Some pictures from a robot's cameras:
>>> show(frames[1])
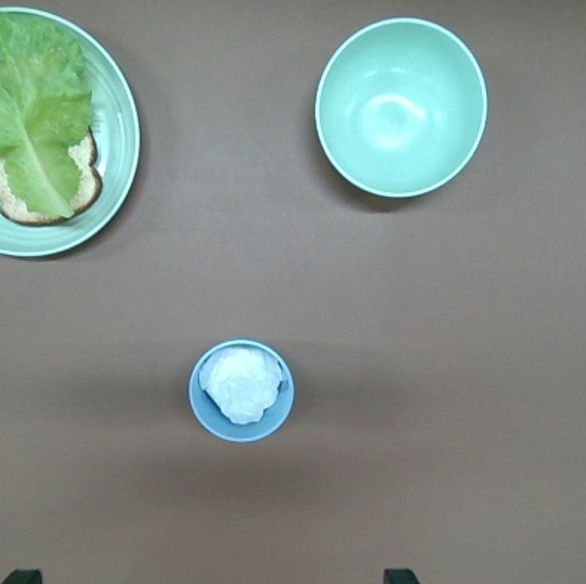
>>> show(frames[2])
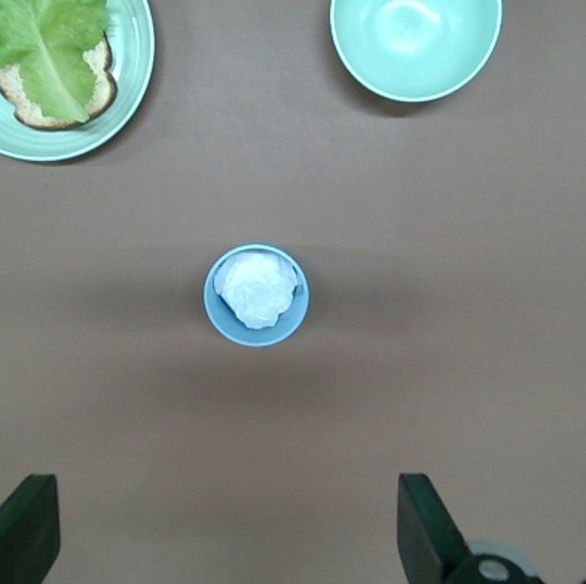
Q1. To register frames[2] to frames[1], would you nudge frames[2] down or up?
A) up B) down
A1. B

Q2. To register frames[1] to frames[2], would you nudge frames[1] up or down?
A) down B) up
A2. B

